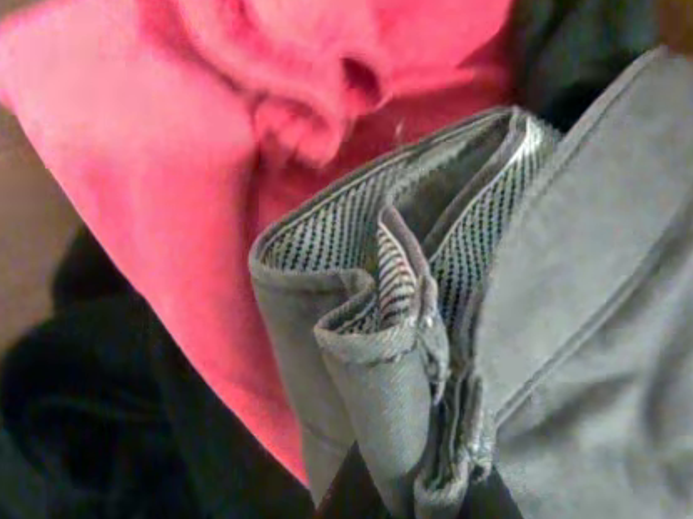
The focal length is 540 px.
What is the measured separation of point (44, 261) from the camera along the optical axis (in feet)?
0.560

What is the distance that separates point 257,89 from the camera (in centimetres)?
13.6

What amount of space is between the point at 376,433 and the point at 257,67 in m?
0.092

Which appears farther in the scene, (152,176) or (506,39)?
(506,39)

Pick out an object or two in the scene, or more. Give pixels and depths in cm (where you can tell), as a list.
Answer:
- grey-olive garment [637, 322]
- red garment [221, 107]: 14.1 cm

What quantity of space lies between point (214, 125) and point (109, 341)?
0.202 ft

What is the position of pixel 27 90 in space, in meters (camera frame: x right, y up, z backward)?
(-0.084, 0.045, -0.153)

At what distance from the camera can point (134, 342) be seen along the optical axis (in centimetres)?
14.8

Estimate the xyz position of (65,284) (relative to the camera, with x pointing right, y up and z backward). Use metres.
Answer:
(-0.077, -0.007, -0.160)

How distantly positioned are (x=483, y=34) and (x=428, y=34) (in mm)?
21

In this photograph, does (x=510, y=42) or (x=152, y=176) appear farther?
(x=510, y=42)

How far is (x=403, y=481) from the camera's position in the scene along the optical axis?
0.071 m

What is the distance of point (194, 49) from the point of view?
0.143m

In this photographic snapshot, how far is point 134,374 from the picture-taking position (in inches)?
5.73

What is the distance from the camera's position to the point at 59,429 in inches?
5.54

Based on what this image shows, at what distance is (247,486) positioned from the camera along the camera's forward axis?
138mm

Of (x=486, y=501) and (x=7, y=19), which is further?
(x=7, y=19)

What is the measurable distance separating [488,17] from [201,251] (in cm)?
11.2
